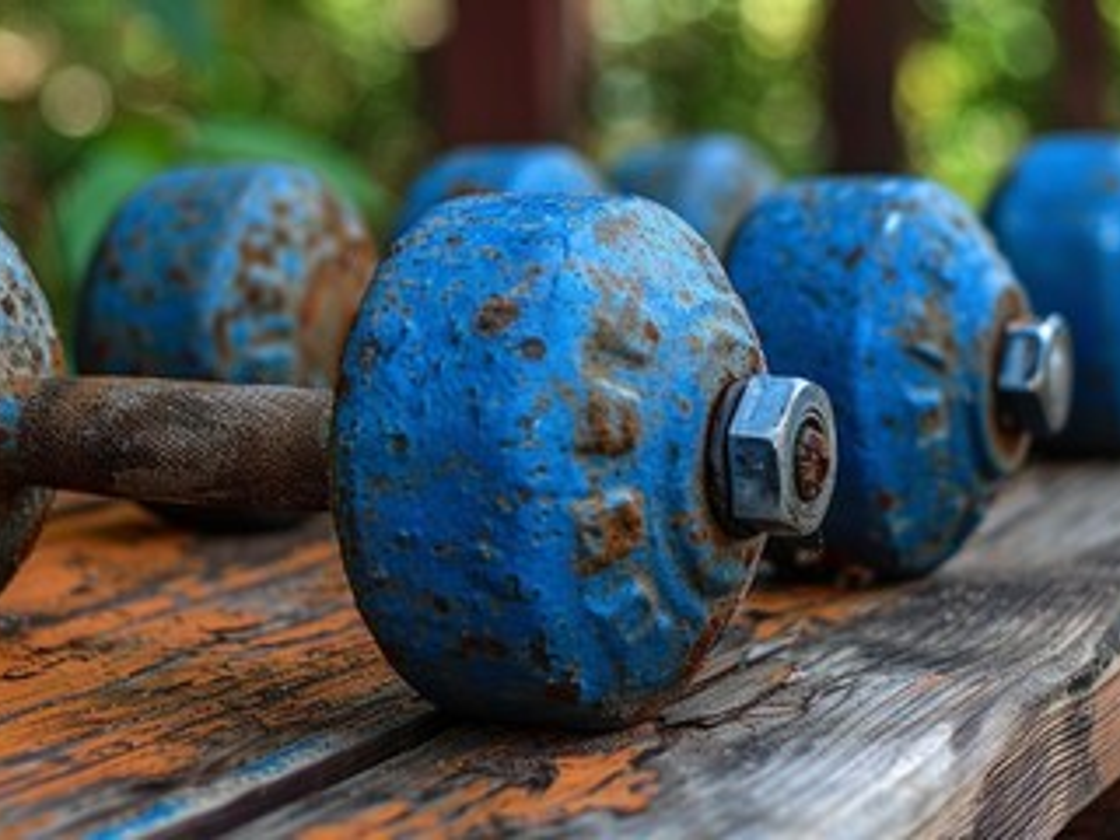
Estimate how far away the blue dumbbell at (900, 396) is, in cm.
75.7
